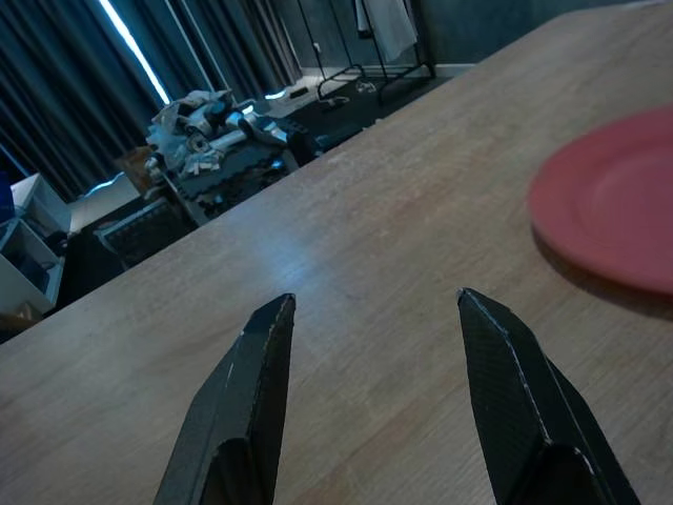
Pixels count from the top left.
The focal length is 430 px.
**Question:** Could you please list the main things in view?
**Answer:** A wooden tabletop, a plate, two gripper fingers, dark curtains, a cluttered pile of items, white shelving and a clothes rack are in view.

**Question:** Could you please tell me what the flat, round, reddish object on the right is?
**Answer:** It appears to be a plate.

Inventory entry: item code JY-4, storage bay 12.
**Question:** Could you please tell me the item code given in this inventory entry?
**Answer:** The item code is JY-4.

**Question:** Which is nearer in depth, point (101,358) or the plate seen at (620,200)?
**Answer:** plate seen at (620,200)

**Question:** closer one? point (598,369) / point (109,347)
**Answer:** point (598,369)

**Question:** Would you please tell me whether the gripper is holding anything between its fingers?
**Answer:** No, there is nothing held between the gripper's fingers.

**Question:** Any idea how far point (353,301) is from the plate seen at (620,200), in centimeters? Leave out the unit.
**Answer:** 18.2

